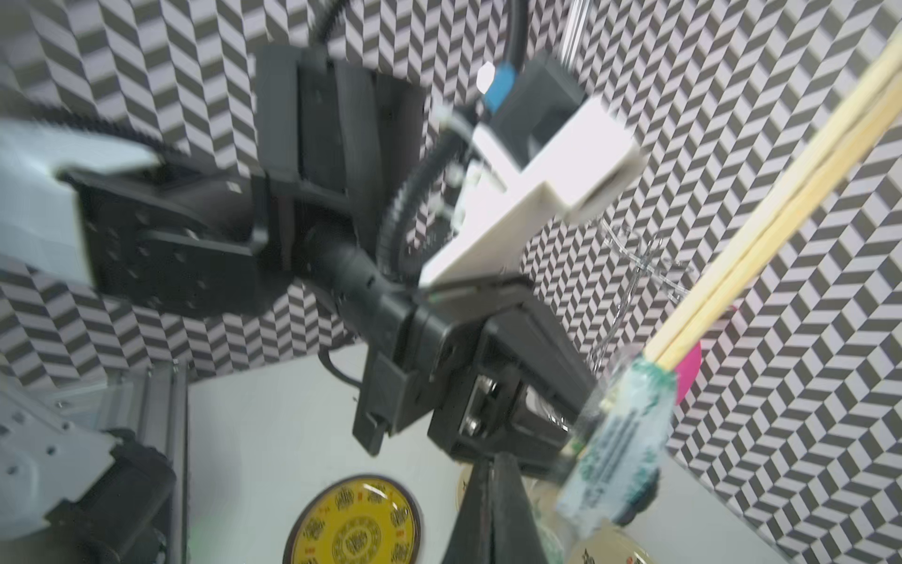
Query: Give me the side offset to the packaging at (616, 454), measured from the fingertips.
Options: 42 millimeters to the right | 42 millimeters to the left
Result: 42 millimeters to the right
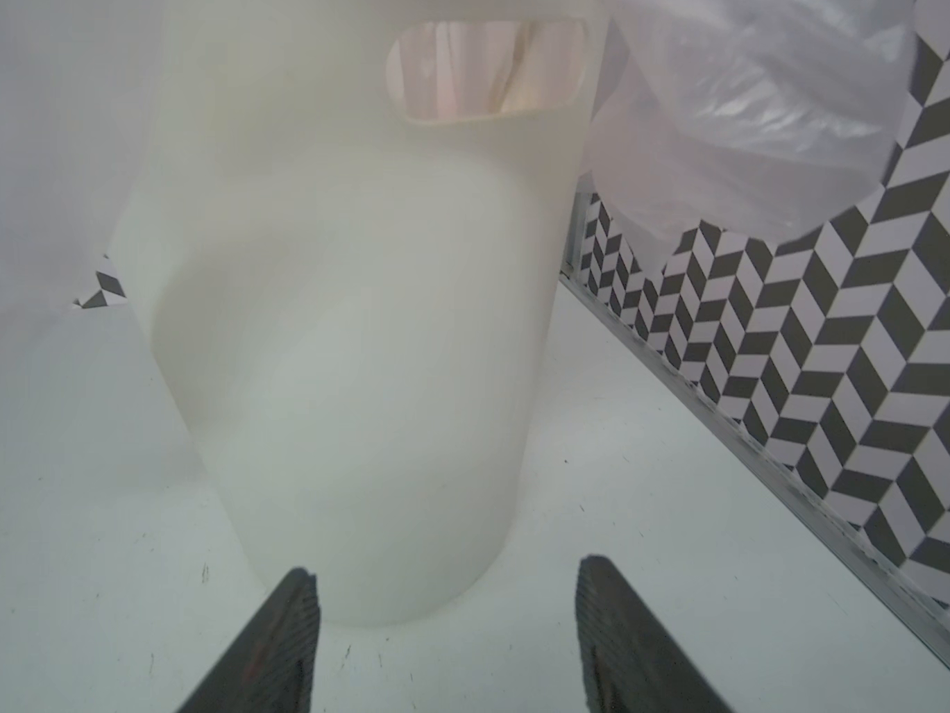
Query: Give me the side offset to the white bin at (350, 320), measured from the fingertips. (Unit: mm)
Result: 20 millimeters to the left
